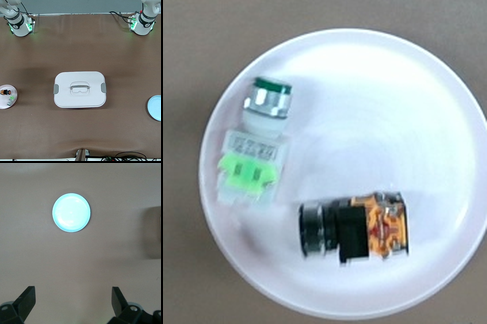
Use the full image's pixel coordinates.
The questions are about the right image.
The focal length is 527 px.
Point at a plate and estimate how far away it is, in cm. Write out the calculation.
Location: (434, 116)
Endpoints: (348, 29), (348, 319)
Span in pixels = 319 − 29 = 290 px
Actual span ≈ 18.8 cm
Distance from the camera = focal length × actual span ÷ span in pixels = 527 × 18.8 ÷ 290 = 34.2 cm
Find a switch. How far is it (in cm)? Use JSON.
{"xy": [356, 229], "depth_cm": 32.2}
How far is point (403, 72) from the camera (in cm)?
32.6
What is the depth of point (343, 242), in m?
0.323
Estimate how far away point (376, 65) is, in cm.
32.7
